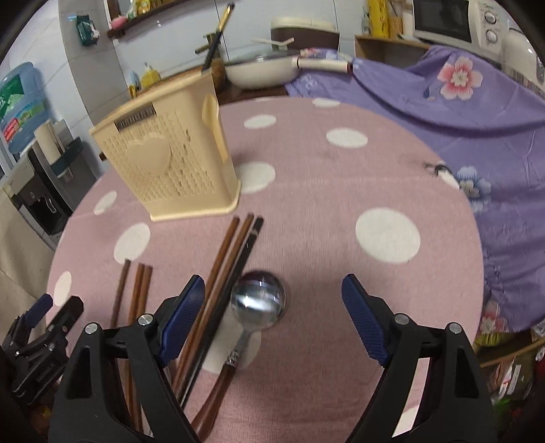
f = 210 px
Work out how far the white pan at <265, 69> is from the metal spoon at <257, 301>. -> roughly 66.9 cm
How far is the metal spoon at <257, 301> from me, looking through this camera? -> roughly 14.8 cm
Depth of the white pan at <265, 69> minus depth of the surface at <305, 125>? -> roughly 17.2 cm
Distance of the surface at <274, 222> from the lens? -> roughly 22.5 cm
